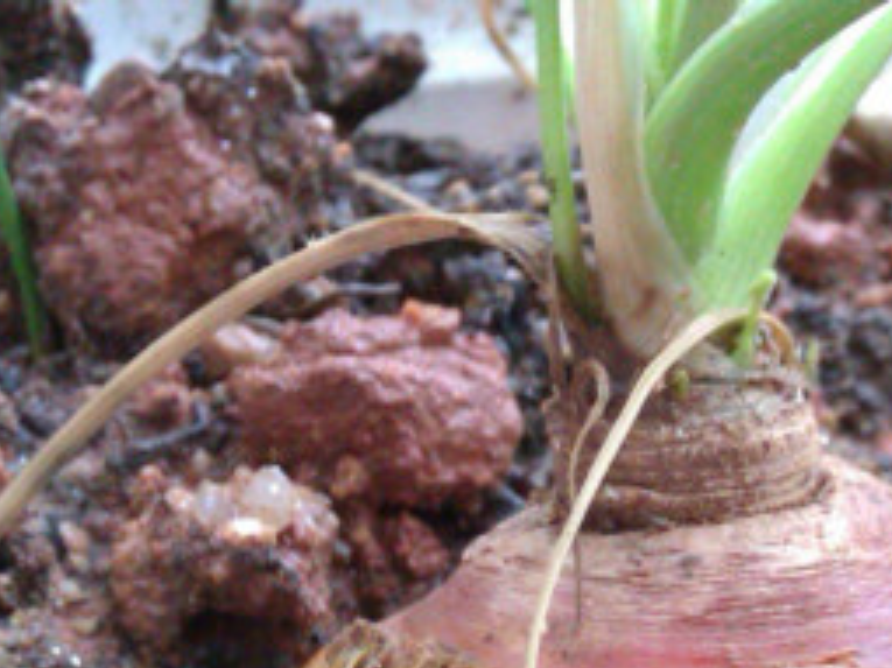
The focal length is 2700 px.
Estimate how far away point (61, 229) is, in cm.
27.8
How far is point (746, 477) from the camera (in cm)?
24.3
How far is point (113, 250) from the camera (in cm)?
27.7
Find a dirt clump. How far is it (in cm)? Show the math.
Location: (138, 204)
Opposite edges: (22, 99), (225, 285)
Apparent size = √((225 − 22)² + (285 − 99)²) = 275 px
Physical size ≈ 2.8 cm
Distance = focal length × physical size ÷ apparent size = 2700 × 2.8 ÷ 275 = 27.5 cm
